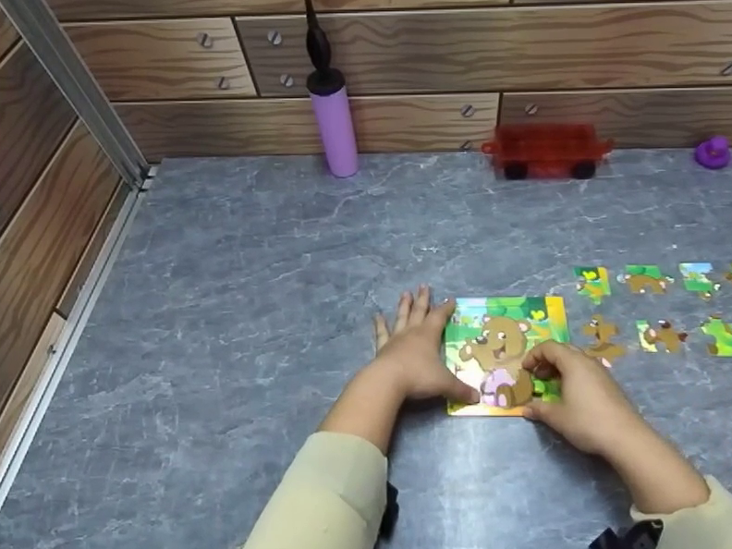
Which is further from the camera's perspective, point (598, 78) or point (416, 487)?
point (598, 78)

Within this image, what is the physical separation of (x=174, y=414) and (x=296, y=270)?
0.223m

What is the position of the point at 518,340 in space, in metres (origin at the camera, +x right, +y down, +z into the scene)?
(0.182, 0.079, 0.592)

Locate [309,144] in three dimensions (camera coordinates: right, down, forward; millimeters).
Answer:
(-88, -206, 790)

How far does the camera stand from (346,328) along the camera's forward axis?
637mm

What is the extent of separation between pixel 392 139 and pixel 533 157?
22.1cm

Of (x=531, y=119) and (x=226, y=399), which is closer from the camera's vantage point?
(x=226, y=399)

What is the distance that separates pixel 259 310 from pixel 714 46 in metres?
0.689

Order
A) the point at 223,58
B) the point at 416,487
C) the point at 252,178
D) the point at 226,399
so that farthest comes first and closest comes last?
the point at 252,178, the point at 223,58, the point at 226,399, the point at 416,487

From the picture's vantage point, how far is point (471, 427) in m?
0.548

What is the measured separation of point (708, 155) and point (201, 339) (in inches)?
29.91

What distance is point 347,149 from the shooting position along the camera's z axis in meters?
0.748

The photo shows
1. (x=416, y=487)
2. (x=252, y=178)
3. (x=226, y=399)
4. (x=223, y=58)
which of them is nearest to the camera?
(x=416, y=487)

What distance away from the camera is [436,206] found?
727 mm

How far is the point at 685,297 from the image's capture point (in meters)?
0.598

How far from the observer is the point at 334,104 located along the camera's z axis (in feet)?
2.212

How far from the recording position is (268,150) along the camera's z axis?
2.690 ft

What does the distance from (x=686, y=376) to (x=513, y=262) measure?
0.784ft

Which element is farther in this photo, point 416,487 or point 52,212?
point 52,212

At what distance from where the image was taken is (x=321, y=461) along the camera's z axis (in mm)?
427

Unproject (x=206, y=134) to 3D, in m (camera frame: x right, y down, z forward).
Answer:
(-0.254, -0.224, 0.814)

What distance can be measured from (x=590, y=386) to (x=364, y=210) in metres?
0.399

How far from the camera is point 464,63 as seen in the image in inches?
26.01
